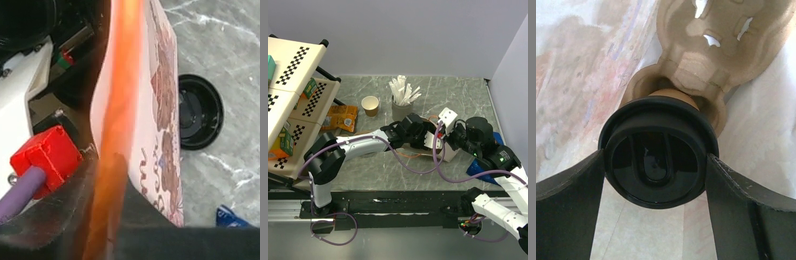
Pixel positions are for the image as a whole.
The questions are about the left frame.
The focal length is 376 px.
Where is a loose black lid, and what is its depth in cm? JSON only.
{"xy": [199, 111], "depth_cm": 46.2}
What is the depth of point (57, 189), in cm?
10.2
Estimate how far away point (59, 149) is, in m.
0.133
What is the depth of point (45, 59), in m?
0.170
